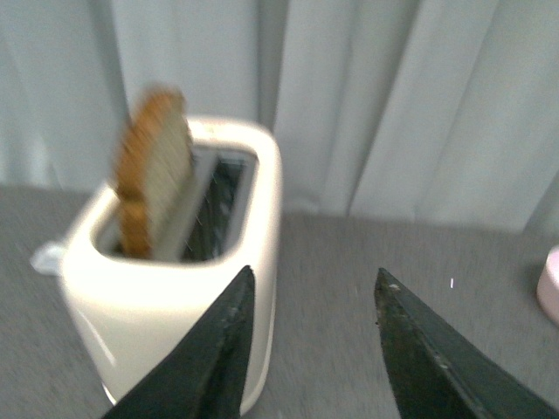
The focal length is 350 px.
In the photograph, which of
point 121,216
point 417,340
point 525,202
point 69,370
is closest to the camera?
point 417,340

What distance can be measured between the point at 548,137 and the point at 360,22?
0.28 m

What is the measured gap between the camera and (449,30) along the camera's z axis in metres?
0.36

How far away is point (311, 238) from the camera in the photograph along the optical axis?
1.667 feet

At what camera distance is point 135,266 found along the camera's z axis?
0.665 feet

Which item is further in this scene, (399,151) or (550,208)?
(550,208)

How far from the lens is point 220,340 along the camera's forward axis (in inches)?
2.75

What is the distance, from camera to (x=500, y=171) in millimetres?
461

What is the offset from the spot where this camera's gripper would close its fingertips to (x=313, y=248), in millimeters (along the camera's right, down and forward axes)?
(38, 29, 389)

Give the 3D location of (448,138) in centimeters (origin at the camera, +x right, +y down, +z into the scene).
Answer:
(21.6, -9.7, 44.0)

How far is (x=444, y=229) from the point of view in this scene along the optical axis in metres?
0.55

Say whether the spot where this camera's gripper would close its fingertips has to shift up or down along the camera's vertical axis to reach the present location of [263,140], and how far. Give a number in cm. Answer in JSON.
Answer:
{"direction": "up", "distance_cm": 8.9}

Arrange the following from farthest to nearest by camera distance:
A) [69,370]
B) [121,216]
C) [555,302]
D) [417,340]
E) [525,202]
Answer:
[525,202] → [555,302] → [69,370] → [121,216] → [417,340]

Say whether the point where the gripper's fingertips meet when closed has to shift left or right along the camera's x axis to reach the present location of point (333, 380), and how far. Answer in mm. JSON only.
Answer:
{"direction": "right", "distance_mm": 42}

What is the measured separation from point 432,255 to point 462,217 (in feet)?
0.24

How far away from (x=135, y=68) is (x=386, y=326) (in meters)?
0.42

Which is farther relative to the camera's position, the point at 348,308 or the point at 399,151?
the point at 399,151

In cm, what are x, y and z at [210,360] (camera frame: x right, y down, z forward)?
(-1.3, 2.7, 6.5)

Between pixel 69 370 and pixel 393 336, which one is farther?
pixel 69 370

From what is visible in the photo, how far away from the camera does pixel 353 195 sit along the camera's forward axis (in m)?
0.50

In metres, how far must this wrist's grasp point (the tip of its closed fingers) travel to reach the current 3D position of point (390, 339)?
0.03

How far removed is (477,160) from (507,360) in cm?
24.3

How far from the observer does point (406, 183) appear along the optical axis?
473mm

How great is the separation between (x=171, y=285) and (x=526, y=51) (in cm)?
43.2

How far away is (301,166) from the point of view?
46.5 centimetres

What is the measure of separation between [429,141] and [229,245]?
0.32 metres

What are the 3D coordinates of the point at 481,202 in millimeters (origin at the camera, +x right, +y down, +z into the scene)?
(288, -18, 492)
